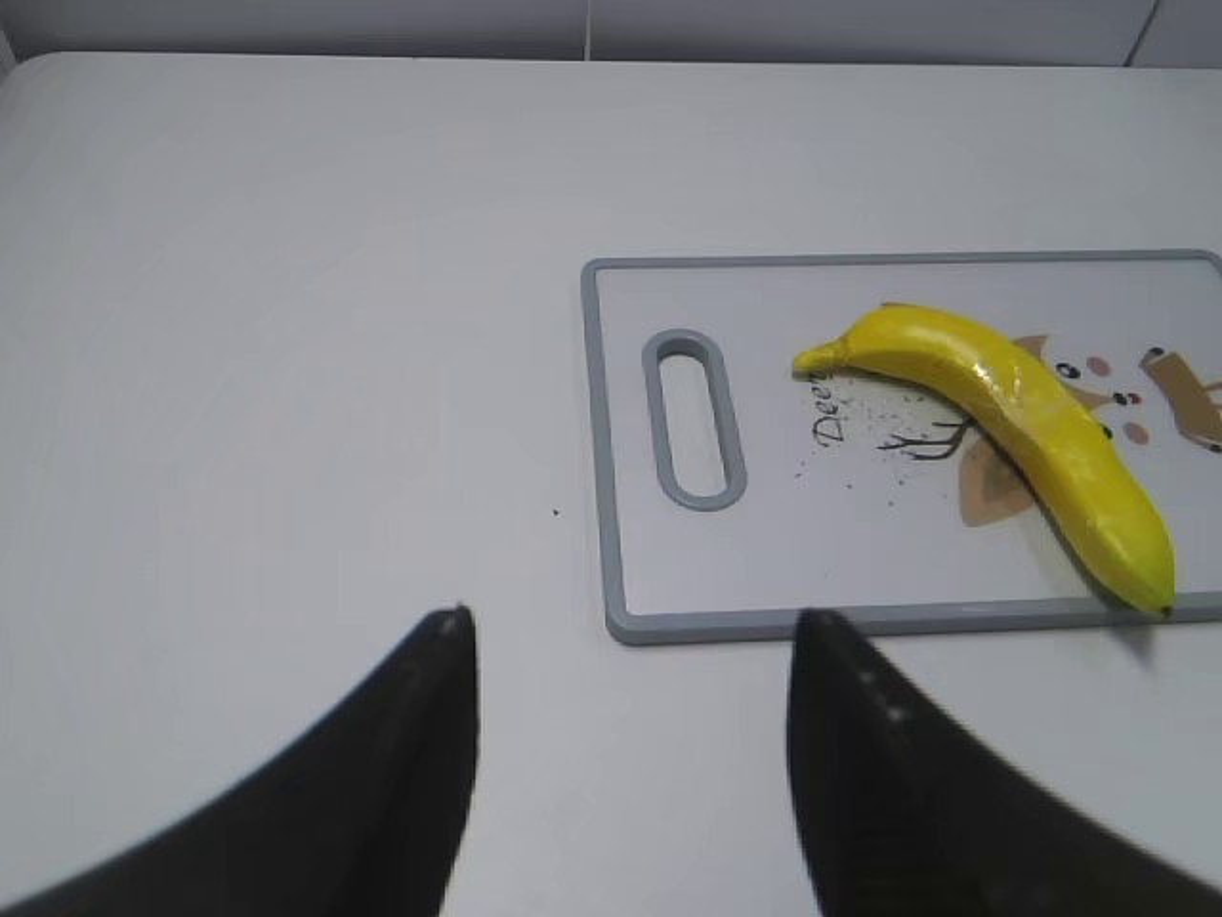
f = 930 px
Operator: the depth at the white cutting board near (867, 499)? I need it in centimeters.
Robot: approximately 41.4 cm
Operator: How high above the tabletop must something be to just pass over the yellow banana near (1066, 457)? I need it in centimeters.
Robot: approximately 3.5 cm
